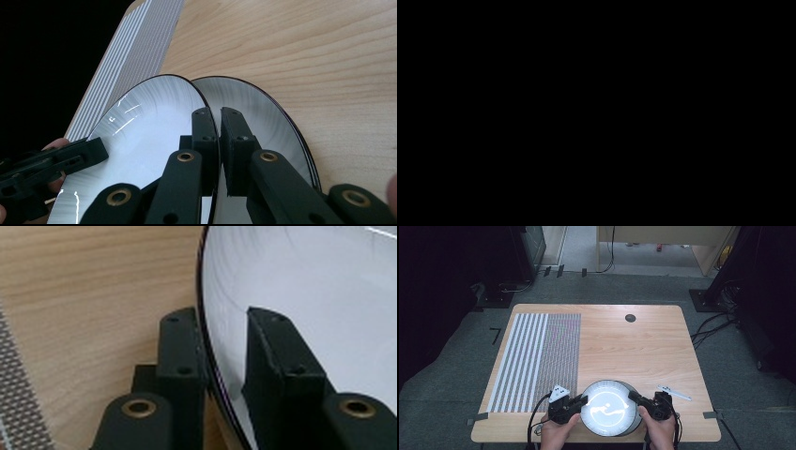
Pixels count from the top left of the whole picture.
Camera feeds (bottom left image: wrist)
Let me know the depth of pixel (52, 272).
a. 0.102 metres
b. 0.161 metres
b.
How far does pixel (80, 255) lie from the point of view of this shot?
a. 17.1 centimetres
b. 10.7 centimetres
a.
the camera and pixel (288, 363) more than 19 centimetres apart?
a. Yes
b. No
b.
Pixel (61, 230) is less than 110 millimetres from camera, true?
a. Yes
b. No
b.
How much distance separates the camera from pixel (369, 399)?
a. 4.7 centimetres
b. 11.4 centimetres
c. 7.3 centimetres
c.
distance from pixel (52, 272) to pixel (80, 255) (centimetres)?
1.6 centimetres
